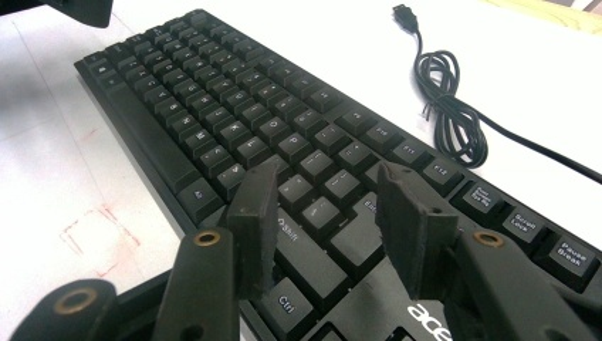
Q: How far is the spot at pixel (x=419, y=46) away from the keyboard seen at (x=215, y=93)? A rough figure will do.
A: around 0.18 meters
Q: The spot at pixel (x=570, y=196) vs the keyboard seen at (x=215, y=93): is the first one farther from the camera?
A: no
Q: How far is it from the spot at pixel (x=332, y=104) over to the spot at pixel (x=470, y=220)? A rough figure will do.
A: around 0.10 meters
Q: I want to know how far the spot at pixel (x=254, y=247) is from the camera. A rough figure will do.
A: around 0.07 meters
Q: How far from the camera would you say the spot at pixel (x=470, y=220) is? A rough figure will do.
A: around 0.14 meters
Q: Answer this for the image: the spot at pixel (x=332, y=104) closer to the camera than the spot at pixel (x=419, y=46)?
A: yes
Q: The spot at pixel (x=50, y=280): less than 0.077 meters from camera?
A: no
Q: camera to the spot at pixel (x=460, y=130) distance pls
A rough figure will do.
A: around 0.19 meters
